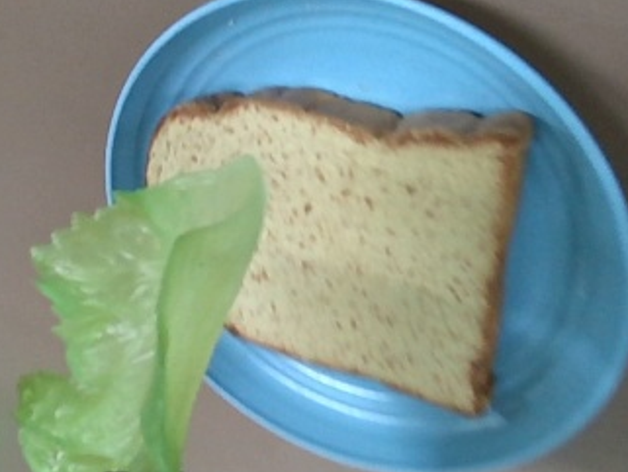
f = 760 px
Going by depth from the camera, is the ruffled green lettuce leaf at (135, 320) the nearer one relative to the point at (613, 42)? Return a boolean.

true

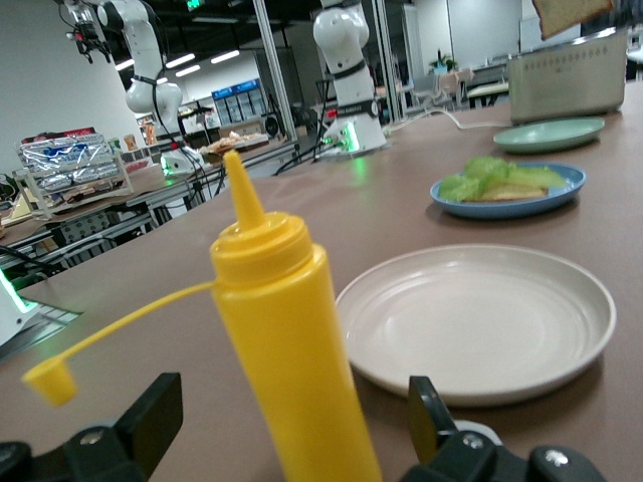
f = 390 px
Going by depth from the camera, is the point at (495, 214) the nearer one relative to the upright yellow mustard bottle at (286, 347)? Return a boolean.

false

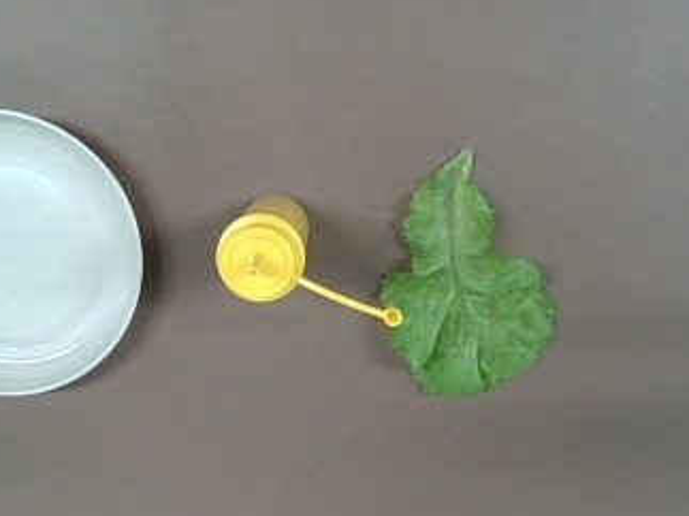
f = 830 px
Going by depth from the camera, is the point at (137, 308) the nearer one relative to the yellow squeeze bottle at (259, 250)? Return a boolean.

false

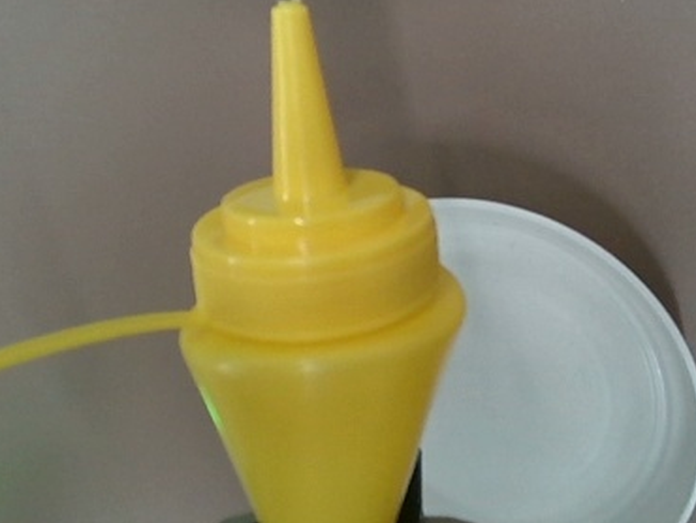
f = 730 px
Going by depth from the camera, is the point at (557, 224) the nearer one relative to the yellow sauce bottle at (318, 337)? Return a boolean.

false

